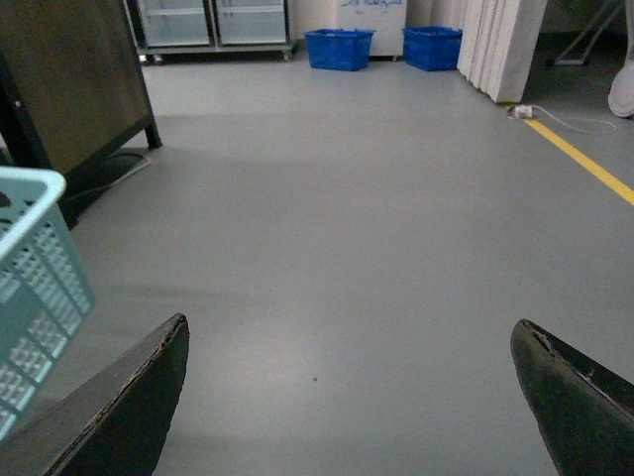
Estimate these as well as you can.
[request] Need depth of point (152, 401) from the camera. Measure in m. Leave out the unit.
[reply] 0.081
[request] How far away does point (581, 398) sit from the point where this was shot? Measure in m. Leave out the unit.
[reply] 0.076
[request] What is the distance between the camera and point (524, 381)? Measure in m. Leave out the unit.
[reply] 0.094
